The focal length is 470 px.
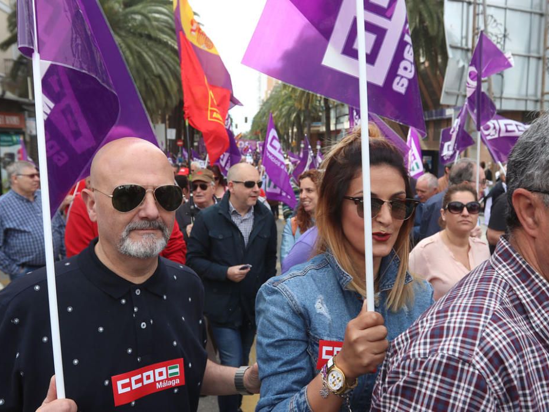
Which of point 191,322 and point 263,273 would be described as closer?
point 191,322

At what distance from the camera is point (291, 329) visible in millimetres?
1554

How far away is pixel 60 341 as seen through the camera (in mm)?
1581

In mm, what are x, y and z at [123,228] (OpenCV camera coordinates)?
(-592, 89, 1817)

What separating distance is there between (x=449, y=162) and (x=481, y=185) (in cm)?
192

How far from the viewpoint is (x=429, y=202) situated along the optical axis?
5.36 metres

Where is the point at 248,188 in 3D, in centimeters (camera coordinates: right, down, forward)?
(-23, -16, 410)

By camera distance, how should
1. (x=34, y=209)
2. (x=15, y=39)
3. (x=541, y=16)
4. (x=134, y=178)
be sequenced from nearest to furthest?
1. (x=134, y=178)
2. (x=34, y=209)
3. (x=15, y=39)
4. (x=541, y=16)

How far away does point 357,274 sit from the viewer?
5.75 ft

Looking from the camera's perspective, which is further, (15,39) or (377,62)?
(15,39)

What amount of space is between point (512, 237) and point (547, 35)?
25190mm

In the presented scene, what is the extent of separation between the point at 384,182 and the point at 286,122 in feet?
124

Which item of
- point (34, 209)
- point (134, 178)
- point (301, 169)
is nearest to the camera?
point (134, 178)

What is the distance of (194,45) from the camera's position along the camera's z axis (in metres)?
5.48

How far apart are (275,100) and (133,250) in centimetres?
4250

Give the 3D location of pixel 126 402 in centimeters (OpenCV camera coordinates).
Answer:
(-54, 71, 168)

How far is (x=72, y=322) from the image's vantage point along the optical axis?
1.68m

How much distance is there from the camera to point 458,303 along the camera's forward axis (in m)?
1.16

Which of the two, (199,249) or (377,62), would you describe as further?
(199,249)

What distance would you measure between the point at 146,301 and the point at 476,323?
124 centimetres

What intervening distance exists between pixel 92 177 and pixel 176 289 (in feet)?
1.92

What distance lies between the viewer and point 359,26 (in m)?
1.60

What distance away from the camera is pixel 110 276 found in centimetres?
178
